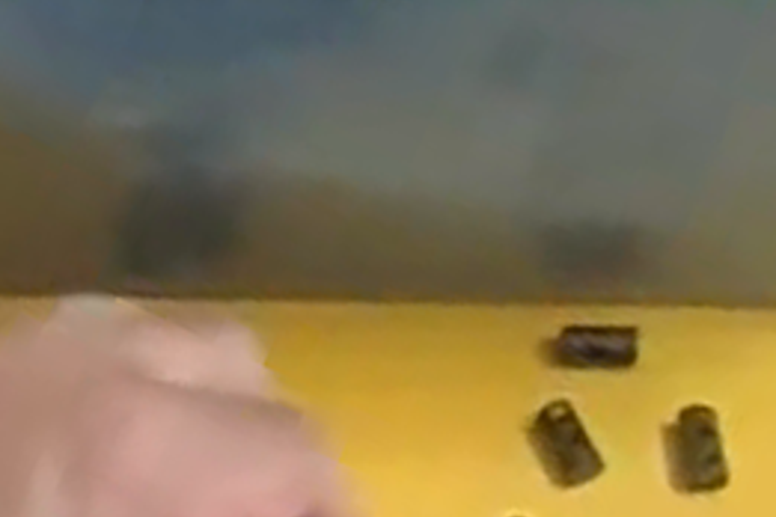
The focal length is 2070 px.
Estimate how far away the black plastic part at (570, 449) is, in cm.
46.9
